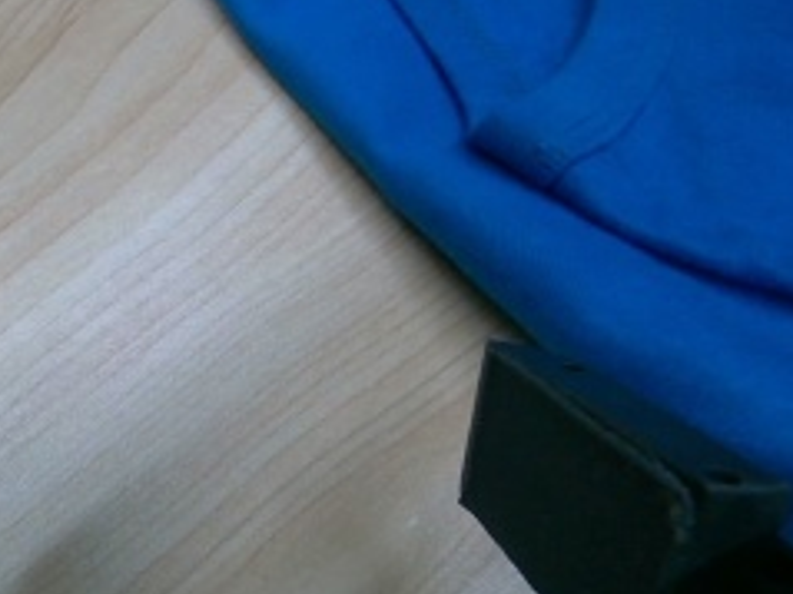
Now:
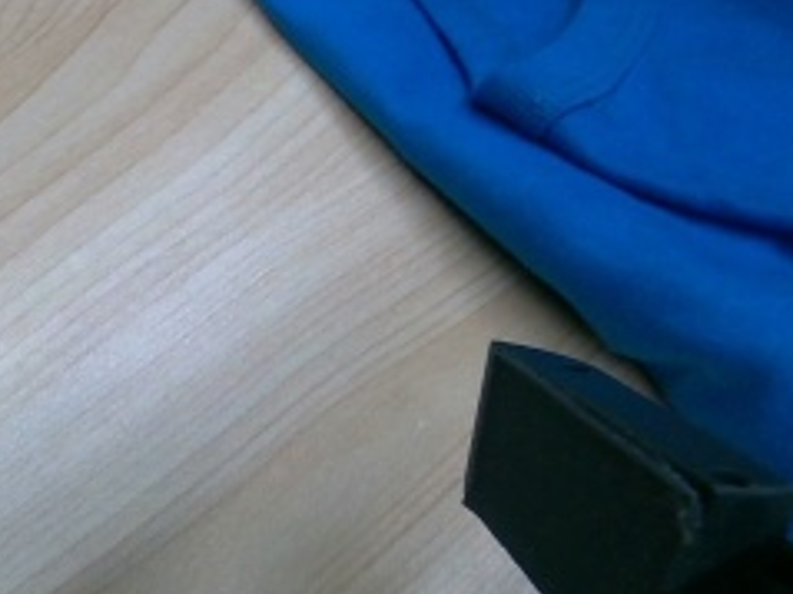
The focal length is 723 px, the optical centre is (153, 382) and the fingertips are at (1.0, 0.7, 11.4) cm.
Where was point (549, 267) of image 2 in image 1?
[558, 342]
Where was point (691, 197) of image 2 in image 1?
[725, 262]
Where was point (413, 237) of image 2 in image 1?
[402, 296]
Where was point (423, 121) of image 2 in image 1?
[414, 164]
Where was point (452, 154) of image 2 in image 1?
[448, 204]
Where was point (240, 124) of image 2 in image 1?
[210, 162]
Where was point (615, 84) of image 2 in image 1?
[630, 122]
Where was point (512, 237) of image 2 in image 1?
[516, 303]
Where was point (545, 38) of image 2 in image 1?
[551, 67]
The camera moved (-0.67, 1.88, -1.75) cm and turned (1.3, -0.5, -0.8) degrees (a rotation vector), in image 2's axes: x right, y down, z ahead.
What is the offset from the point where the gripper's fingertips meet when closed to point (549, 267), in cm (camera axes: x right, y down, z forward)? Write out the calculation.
In image 1: (558, 342)
Lens distortion: small
With the camera's turn undone = (558, 342) rotated by (-1.3, 0.5, 0.8) degrees = (566, 364)
Disparity in y = 364 - 267 = 97 px
Pixels from centre = 364 - 382 = -18 px
Depth = (focal length * move down - pixels from centre * move ahead) / disparity = (723 * 1.88 - (-18) * (-1.75)) / 97 = (1359.24 - 31.5) / 97 = 1327.74 / 97 = 13.7 cm
Right of the camera = (x - centre x) * depth / focal length = (549 - 153) * 13.7 / 723 = 7.5 cm
Down from the camera = (y - centre y) * depth / focal length = (267 - 382) * 13.7 / 723 = -2.2 cm
Offset = (right, down, depth) - fingertips = (7.5, -2.2, 13.7) - (1.0, 0.7, 11.4) = (6.5, -2.9, 2.3) cm
Between the fingers? no
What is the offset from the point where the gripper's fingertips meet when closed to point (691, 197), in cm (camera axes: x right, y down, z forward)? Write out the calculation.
In image 1: (725, 262)
Lens distortion: small
With the camera's turn undone = (725, 262) rotated by (-1.3, 0.5, 0.8) degrees = (735, 286)
Disparity in y = 286 - 197 = 89 px
Pixels from centre = 286 - 382 = -96 px
Depth = (focal length * move down - pixels from centre * move ahead) / disparity = (723 * 1.88 - (-96) * (-1.75)) / 89 = (1359.24 - 168) / 89 = 1191.24 / 89 = 13.4 cm
Right of the camera = (x - centre x) * depth / focal length = (691 - 153) * 13.4 / 723 = 10.0 cm
Down from the camera = (y - centre y) * depth / focal length = (197 - 382) * 13.4 / 723 = -3.4 cm
Offset = (right, down, depth) - fingertips = (10.0, -3.4, 13.4) - (1.0, 0.7, 11.4) = (9.0, -4.1, 2.0) cm
Between the fingers? no
